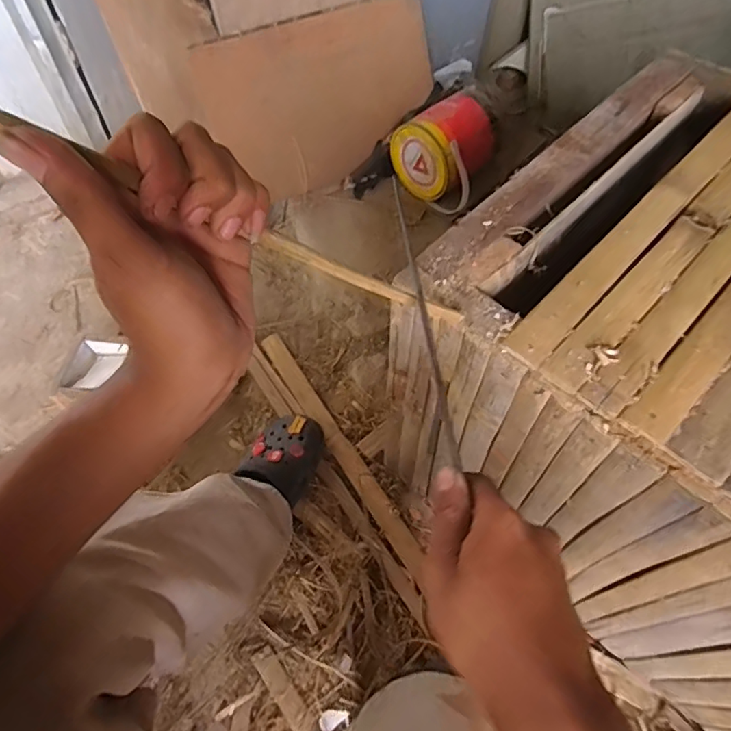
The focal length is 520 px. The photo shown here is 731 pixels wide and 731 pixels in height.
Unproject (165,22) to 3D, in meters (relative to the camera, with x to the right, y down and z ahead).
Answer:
(-0.342, -0.584, 0.890)

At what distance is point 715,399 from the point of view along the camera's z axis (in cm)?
38.5

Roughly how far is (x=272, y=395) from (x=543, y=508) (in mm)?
510

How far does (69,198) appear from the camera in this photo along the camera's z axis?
0.187 meters

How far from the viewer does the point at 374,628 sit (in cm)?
71.3

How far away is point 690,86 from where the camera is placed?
593 millimetres

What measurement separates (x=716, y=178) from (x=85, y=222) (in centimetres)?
54.8

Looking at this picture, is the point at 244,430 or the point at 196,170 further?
the point at 244,430

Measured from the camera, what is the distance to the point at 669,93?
58.3 centimetres

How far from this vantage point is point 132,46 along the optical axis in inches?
35.13

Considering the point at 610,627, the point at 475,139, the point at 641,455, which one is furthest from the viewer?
the point at 475,139

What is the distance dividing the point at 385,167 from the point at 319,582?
809 mm

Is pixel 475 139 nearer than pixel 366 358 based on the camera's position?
No

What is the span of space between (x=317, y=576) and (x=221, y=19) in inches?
37.16

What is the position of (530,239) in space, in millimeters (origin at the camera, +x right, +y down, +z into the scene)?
(147, -112, 483)

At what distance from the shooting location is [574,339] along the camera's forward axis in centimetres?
41.4

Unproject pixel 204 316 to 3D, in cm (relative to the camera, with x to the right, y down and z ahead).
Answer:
(-6.7, -2.0, 21.4)

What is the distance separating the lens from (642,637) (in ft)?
1.863

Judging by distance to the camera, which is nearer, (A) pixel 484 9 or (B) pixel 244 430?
(B) pixel 244 430

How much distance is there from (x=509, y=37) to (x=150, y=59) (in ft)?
2.507

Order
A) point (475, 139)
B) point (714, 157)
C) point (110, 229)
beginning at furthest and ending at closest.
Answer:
point (475, 139) → point (714, 157) → point (110, 229)

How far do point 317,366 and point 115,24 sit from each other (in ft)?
2.157

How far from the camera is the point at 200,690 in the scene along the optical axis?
0.680 m
